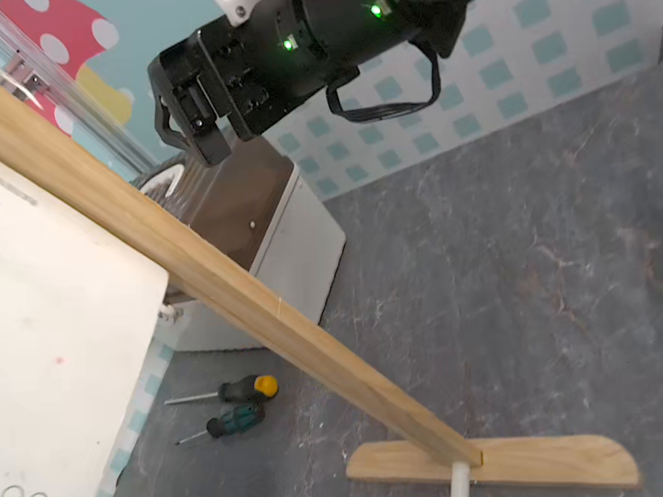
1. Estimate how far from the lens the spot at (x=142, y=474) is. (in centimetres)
64.4 cm
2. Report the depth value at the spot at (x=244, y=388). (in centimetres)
58.9 cm
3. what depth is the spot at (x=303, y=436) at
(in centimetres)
51.0 cm
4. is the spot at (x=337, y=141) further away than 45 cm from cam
yes
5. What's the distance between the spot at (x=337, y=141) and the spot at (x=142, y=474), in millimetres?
530 mm
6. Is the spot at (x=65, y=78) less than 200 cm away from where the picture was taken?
yes
